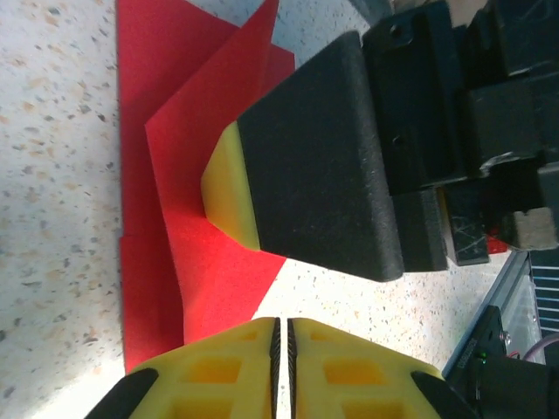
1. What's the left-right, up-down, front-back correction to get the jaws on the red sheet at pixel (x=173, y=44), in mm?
Left: 46mm, up: 70mm, forward: 84mm
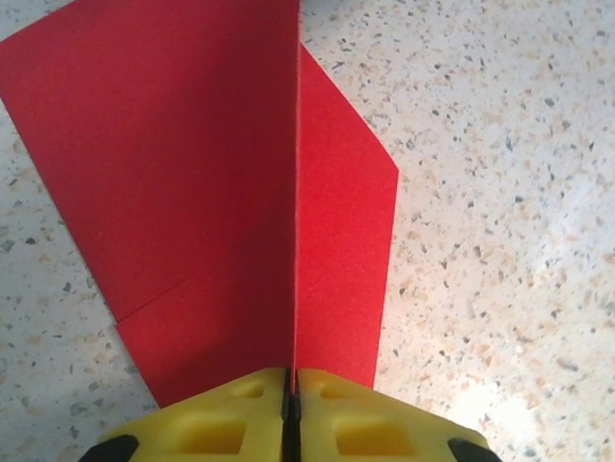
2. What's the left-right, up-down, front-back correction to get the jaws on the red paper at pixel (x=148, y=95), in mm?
Left: 45mm, up: 48mm, forward: 72mm
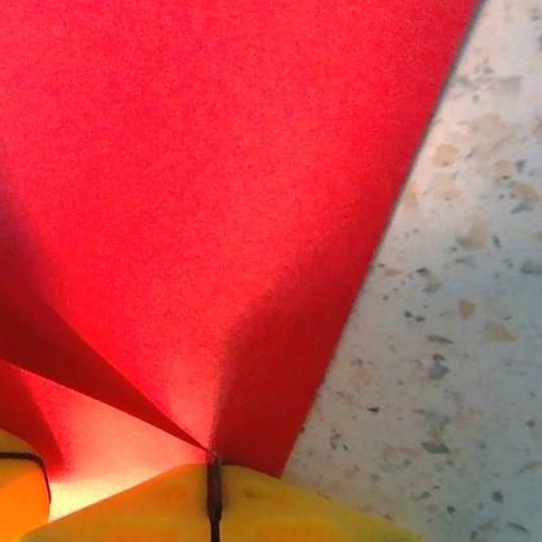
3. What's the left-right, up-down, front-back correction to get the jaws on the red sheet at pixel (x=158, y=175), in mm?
Left: 9mm, up: 55mm, forward: 10mm
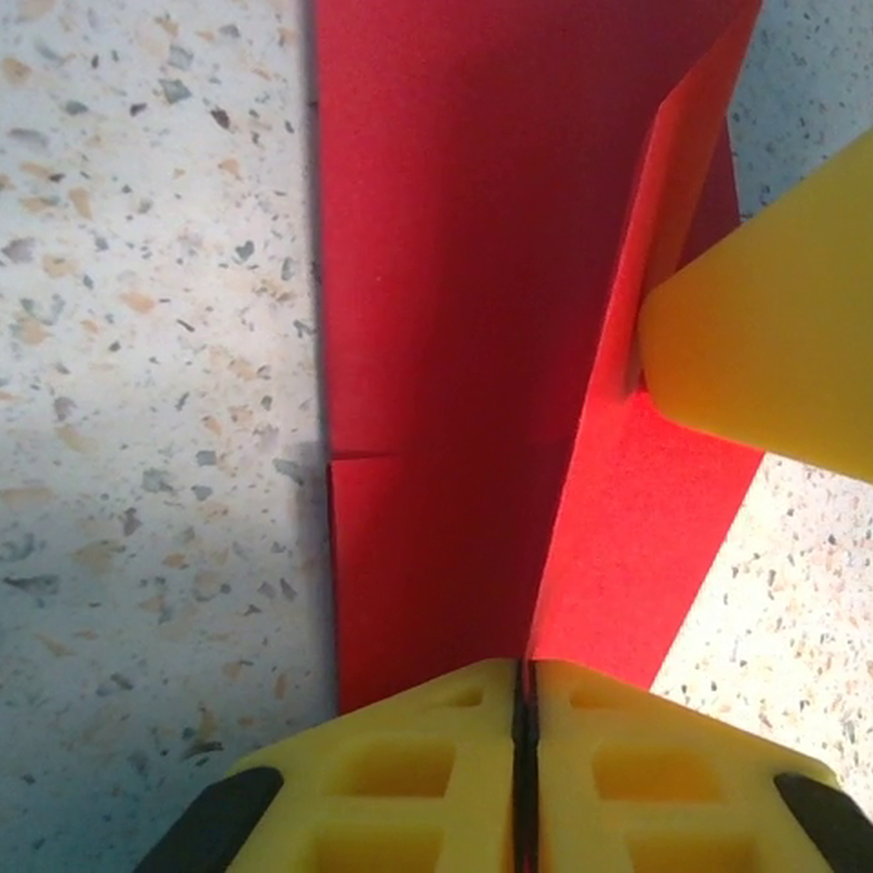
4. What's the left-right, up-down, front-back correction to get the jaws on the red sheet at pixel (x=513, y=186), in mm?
Left: 3mm, up: 57mm, forward: 52mm
